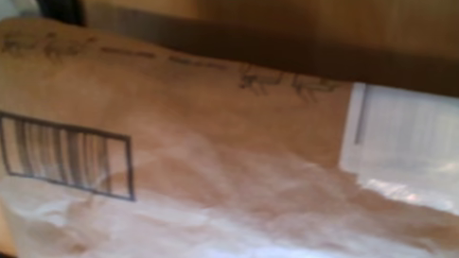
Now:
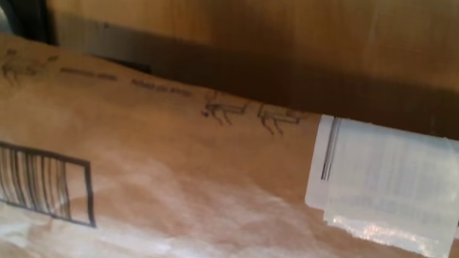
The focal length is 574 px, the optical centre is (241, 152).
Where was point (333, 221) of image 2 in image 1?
[367, 184]
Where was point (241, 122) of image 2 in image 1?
[276, 92]
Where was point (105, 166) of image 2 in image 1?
[145, 141]
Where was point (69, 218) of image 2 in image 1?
[109, 193]
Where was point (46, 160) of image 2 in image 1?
[88, 137]
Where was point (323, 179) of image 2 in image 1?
[356, 144]
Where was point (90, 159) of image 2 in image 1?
[131, 134]
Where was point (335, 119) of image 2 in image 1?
[367, 86]
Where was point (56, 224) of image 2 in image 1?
[96, 200]
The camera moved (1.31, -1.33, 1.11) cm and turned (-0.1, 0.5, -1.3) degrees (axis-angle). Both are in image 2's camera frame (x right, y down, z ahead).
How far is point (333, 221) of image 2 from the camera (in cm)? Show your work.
In image 1: (367, 184)
Lens distortion: small
Corrected for the turn = (367, 184) rotated by (0.1, -0.5, 1.3) degrees = (361, 186)
Parallax in y = 186 - 221 = -35 px
Pixels from centre = 186 - 152 = 34 px
Depth = (focal length * move down - pixels from centre * move ahead) / parallax = (574 * (-1.33) - 34 * 1.11) / (-35) = (-763.42 - 37.74) / (-35) = -801.16 / (-35) = 22.9 cm
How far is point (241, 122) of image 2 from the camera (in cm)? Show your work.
In image 1: (276, 92)
Lens distortion: small
Corrected for the turn = (276, 92) rotated by (0.1, -0.5, 1.3) degrees = (272, 92)
Parallax in x = 272 - 241 = 31 px
Pixels from centre = 272 - 241 = 31 px
Depth = (focal length * move right - pixels from centre * move ahead) / parallax = (574 * 1.31 - 31 * 1.11) / 31 = (751.94 - 34.41) / 31 = 717.53 / 31 = 23.1 cm
